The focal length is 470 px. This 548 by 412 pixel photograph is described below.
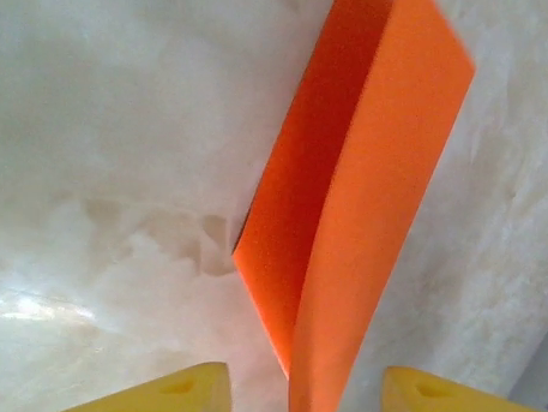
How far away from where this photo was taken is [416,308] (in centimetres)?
27.8

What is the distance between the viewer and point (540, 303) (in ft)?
1.62

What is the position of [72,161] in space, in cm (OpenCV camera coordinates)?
(-4.7, -1.0, 11.3)

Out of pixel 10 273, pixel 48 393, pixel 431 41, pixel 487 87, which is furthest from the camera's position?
pixel 487 87

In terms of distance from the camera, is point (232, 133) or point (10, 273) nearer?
point (10, 273)

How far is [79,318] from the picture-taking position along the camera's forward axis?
13.2 cm

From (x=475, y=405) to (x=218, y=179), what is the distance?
94mm

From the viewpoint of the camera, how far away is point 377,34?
0.508 feet

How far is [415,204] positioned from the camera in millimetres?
218

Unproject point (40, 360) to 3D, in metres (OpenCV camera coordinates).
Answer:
(-0.063, 0.042, 0.129)

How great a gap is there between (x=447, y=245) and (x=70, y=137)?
8.70 inches

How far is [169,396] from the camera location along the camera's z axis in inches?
3.00

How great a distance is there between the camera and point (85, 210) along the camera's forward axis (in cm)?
12.0

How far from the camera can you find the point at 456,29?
187 millimetres

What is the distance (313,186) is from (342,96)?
0.105 ft

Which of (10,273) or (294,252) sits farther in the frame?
(294,252)

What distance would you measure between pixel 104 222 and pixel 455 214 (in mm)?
197

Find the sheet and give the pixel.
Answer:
(371, 163)
